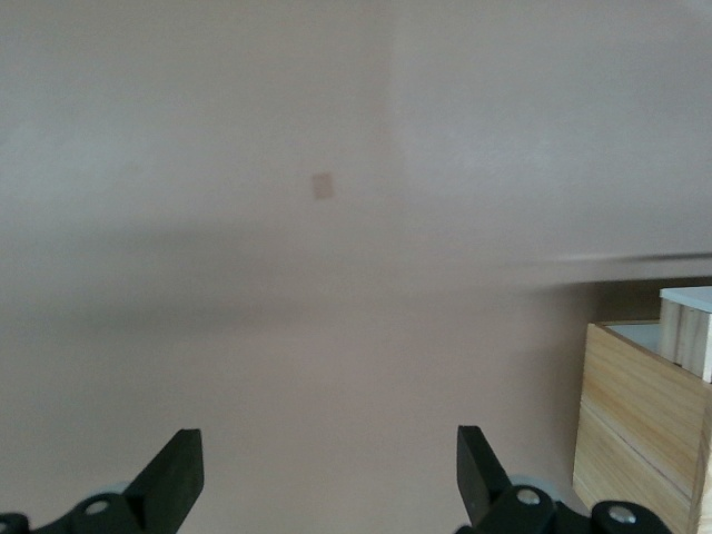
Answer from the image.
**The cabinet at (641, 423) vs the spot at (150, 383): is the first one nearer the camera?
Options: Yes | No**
Yes

